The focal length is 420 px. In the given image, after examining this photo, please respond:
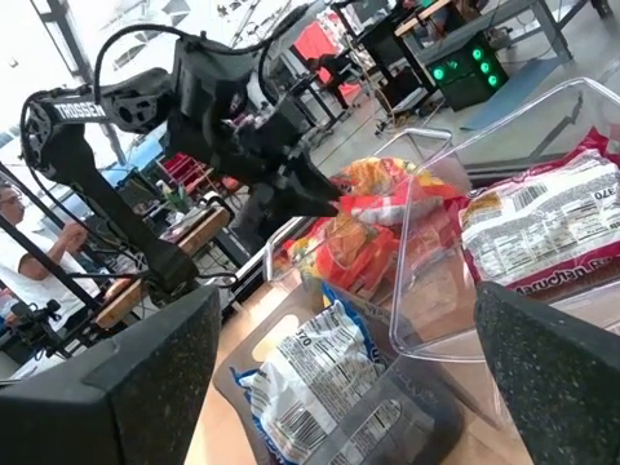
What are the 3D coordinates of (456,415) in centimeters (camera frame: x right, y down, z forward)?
(9.7, 12.1, 27.6)

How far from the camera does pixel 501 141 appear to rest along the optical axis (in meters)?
0.41

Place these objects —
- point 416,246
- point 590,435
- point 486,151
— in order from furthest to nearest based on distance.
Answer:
point 486,151 → point 416,246 → point 590,435

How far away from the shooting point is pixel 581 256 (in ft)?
0.92

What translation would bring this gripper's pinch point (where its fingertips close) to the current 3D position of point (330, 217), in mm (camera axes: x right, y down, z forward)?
(14, -36, 401)

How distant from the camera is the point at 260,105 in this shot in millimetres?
455

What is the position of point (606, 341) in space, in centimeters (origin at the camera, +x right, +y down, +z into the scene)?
(5.2, 1.9, 7.2)

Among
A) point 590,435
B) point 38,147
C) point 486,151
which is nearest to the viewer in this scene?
point 590,435

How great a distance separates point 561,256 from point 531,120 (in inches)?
6.27

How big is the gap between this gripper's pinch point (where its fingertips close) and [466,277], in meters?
0.26

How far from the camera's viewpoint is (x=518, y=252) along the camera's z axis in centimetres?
30.3

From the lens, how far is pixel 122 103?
492 millimetres

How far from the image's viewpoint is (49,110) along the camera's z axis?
1.847ft

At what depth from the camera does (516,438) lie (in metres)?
0.25

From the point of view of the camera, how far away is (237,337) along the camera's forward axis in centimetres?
68.6

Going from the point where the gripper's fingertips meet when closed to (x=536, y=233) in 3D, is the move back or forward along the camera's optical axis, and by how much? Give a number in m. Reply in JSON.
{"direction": "forward", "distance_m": 0.191}

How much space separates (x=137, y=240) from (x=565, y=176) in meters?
0.62

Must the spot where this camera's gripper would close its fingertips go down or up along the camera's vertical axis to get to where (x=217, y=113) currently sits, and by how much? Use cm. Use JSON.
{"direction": "up", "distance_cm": 14.4}

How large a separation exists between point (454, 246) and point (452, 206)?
0.125 feet

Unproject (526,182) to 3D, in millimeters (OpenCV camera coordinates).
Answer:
(169, -39, 325)

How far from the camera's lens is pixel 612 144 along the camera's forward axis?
30.3cm

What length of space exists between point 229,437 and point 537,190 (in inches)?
16.09

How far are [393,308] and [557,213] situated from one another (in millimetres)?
153

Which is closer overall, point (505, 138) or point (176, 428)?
point (176, 428)

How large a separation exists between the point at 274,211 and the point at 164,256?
34.8 centimetres

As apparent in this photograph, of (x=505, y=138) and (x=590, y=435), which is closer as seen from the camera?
(x=590, y=435)

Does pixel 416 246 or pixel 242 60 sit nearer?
pixel 416 246
